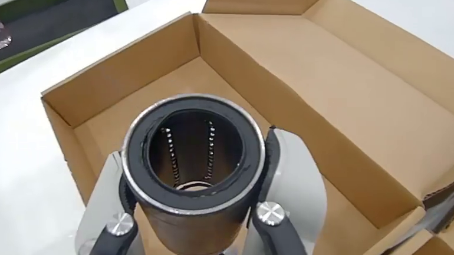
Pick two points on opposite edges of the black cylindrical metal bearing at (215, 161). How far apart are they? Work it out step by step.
Physical size: about 5.2 cm
Edges: (140, 205), (262, 135)
Size in pixels = sqrt((262 - 140)^2 + (205 - 135)^2) = 141 px
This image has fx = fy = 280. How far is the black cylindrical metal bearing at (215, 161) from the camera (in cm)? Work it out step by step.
Distance = focal length * physical size / size in pixels = 280 * 5.2 / 141 = 10.3 cm
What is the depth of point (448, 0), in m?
1.329
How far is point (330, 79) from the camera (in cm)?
29.5
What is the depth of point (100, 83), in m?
0.348
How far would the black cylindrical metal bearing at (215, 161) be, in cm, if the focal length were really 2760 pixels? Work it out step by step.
Distance = focal length * physical size / size in pixels = 2760 * 5.2 / 141 = 101.8 cm
